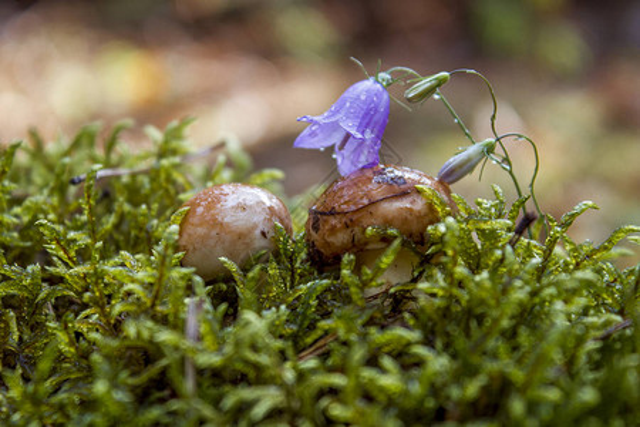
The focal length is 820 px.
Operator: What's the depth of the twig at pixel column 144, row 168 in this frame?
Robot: 228 mm
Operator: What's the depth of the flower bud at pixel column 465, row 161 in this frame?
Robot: 176 mm
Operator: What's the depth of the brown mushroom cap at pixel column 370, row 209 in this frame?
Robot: 167 mm
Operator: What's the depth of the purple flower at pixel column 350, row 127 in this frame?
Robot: 180 mm
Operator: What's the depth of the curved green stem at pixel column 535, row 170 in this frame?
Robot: 177 mm
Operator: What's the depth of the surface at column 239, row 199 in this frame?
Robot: 177 mm
